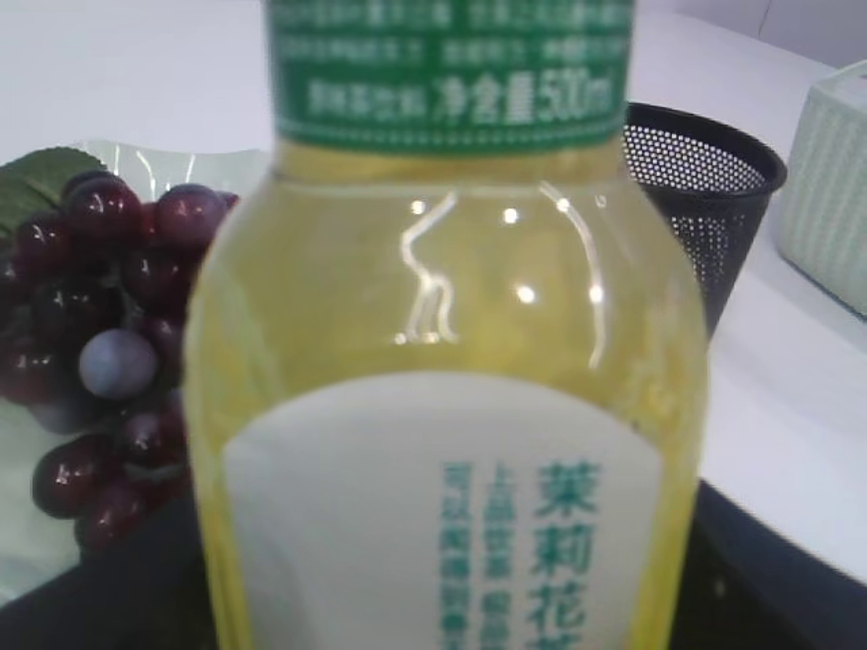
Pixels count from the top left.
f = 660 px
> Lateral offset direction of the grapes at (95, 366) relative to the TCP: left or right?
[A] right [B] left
B
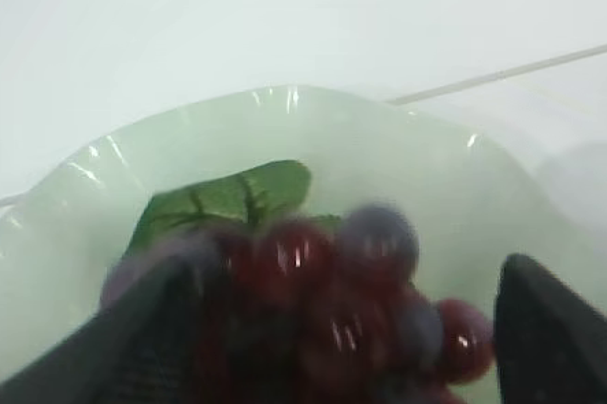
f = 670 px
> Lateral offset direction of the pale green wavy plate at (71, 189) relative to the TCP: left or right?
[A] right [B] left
B
